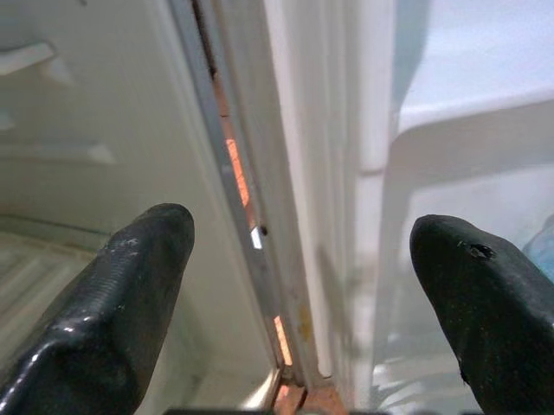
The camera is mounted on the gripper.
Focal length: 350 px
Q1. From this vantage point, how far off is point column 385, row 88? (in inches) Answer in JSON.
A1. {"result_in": 4.8}

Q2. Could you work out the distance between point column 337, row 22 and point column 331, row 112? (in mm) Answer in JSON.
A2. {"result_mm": 39}

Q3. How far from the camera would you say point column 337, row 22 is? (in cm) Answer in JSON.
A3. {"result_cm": 12.4}

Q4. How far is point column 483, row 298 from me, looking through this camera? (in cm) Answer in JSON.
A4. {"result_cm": 6.8}

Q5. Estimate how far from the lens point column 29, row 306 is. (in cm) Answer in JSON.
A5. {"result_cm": 26.1}

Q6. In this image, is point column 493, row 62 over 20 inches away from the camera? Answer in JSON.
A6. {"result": false}

